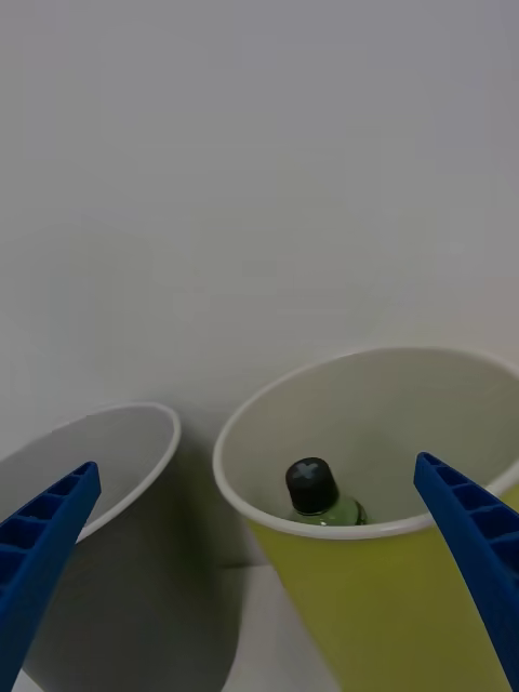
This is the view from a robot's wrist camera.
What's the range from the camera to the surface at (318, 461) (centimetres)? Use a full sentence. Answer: The surface at (318, 461) sits 27.8 centimeters from the camera.
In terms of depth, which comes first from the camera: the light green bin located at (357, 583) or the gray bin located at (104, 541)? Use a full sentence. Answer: Of the two, the light green bin located at (357, 583) and the gray bin located at (104, 541), the one nearest the camera is the light green bin.
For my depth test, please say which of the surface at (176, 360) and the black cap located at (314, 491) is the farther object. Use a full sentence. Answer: Of the surface at (176, 360) and the black cap located at (314, 491), the one with the larger depth is the surface at (176, 360).
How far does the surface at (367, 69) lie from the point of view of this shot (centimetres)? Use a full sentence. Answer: From the viewpoint of this photo, the surface at (367, 69) is 29.0 centimeters away.
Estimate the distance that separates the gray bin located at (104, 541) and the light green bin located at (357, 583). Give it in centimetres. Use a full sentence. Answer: As the crow flies, the gray bin located at (104, 541) to the light green bin located at (357, 583) is 15.6 centimeters.
